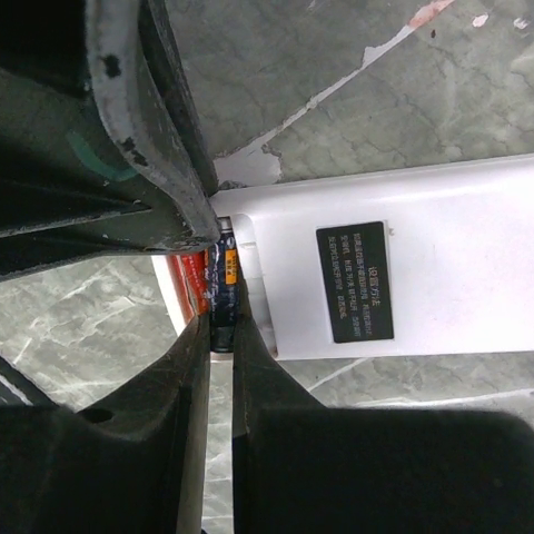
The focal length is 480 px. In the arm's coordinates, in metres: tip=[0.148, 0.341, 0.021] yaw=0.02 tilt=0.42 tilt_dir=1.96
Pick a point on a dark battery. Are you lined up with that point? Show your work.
Dark battery: at (219, 294)
Spot straight below the gripper: (233, 302)
Gap right in the image ≈ -0.001 m
Gap up in the image ≈ 0.013 m
Image right, in the arm's axes = (cos(yaw), sin(yaw)) = (cos(0.02), sin(0.02)) = (1.000, 0.020)
Image up, in the arm's axes = (-sin(yaw), cos(yaw)) = (-0.020, 1.000)
Move = gap right × image right + gap up × image up = -0.001 × (1.000, 0.020) + 0.013 × (-0.020, 1.000) = (-0.001, 0.013) m
Goal = tip + move = (0.148, 0.341) + (-0.001, 0.013) = (0.147, 0.354) m
Distance to move = √((-0.001)² + 0.013²) = 0.013 m
Lined up (within 0.02 m)? 0.013 < 0.02, so yes
